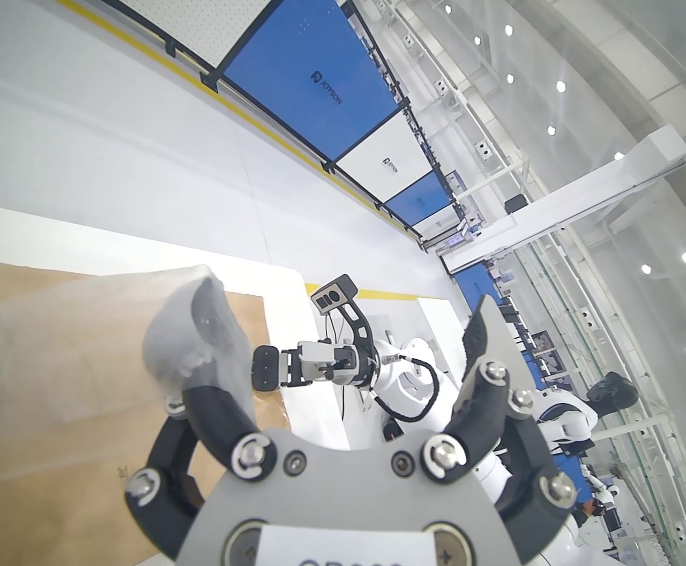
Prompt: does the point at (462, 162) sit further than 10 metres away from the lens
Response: No.

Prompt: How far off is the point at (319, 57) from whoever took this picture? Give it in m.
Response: It's roughly 1.94 metres from the lens.

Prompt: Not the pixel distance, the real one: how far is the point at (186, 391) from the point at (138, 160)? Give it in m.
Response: approx 1.56 metres

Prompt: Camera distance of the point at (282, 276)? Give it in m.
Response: 0.70 metres.

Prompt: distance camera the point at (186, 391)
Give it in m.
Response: Looks like 0.07 metres.

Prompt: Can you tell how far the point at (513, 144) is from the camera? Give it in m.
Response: Somewhere near 5.50 metres.

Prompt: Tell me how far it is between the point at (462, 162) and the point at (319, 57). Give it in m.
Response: Straight line: 4.99 metres.

